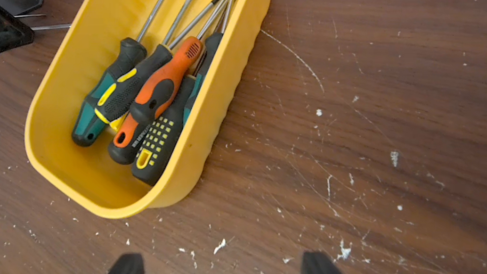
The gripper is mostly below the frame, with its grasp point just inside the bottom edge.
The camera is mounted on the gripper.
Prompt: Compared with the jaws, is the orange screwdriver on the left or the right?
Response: left

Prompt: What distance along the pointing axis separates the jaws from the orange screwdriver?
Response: 0.174 meters

